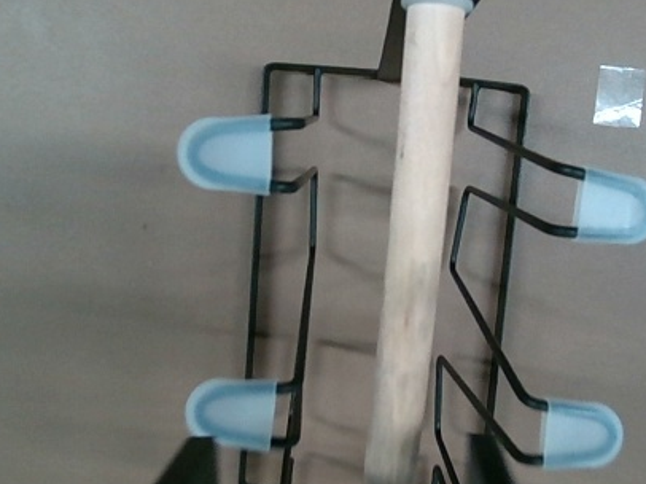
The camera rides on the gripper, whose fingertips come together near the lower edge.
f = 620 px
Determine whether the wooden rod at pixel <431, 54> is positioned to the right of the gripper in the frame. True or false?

True

